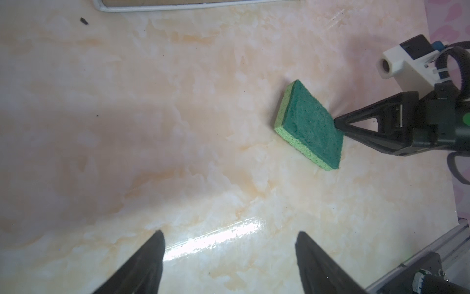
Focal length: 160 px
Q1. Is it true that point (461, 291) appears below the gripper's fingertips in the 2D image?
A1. Yes.

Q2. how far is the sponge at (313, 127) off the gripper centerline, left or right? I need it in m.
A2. Right: 0.113m.

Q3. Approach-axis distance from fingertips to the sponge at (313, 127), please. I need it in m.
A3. Roughly 0.149m.

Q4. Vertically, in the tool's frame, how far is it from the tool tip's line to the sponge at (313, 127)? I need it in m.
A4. Up: 0.008m.

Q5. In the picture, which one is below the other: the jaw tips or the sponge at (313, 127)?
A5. The jaw tips.

